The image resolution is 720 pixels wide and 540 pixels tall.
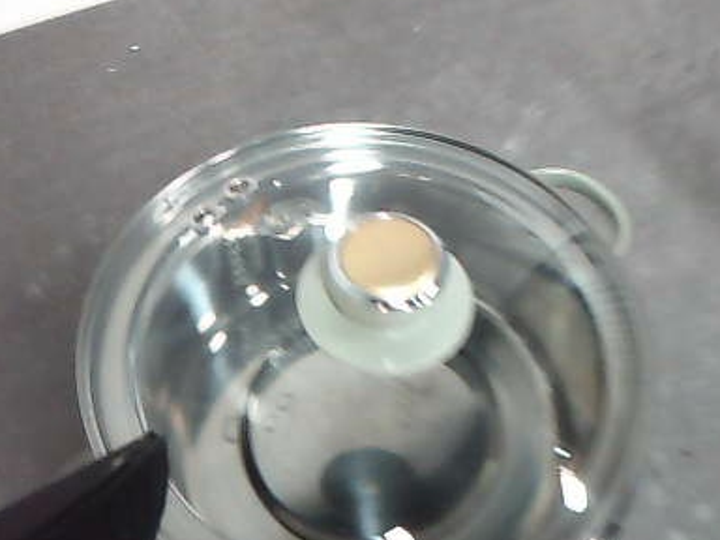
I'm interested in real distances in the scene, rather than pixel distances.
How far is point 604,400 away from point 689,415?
162 mm

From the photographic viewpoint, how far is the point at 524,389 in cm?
46.1

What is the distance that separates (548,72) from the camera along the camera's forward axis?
0.670 meters

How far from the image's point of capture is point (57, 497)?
0.109 m

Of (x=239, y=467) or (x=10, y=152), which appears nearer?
(x=239, y=467)

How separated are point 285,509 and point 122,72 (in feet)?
1.174

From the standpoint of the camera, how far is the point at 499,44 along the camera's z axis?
0.687m

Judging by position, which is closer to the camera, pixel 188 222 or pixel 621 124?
pixel 188 222

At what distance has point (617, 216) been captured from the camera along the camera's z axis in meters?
0.439

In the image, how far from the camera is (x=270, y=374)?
0.487m

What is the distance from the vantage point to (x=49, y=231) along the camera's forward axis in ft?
1.855

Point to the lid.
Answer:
(387, 377)

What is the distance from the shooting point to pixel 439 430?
47.7 centimetres

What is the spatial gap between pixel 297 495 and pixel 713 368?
0.886 ft

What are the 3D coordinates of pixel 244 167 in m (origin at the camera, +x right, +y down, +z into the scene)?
(-0.055, -0.049, 0.417)

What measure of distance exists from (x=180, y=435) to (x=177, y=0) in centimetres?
41.5

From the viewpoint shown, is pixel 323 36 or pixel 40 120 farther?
pixel 323 36

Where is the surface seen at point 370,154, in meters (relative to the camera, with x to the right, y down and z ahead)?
(0.005, -0.059, 0.438)
